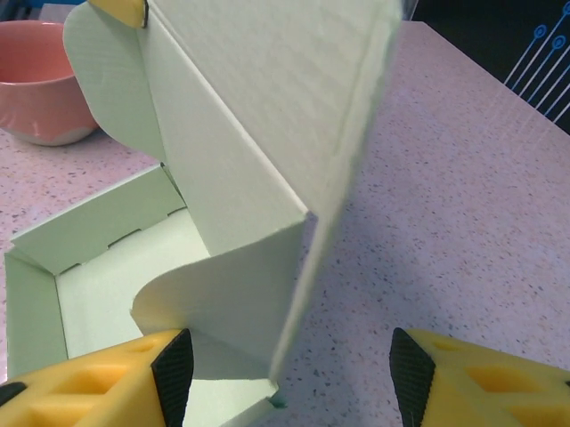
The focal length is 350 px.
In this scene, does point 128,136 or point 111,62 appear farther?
point 128,136

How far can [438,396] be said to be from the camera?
0.066 meters

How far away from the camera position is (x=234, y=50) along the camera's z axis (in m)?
0.071

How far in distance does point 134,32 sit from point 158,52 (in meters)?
0.038

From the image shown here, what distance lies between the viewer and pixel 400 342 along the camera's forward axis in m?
0.086

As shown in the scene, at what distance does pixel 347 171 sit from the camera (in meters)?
0.050

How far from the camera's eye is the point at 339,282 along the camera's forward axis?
0.907 feet

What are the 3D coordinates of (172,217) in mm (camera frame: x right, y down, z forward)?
(-79, 0, 243)

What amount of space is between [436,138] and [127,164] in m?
0.360

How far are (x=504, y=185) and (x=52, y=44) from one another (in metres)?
0.494

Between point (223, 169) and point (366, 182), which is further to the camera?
point (366, 182)

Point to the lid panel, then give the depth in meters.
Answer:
(268, 116), 0.067 meters

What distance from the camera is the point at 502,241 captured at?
13.13 inches

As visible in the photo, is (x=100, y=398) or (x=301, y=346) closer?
(x=100, y=398)

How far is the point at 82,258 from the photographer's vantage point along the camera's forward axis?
23.6 centimetres

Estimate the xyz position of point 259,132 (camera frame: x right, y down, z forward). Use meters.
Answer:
(-0.006, -0.018, 0.074)

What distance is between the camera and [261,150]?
0.077 meters

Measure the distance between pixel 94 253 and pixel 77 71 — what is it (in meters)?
0.124
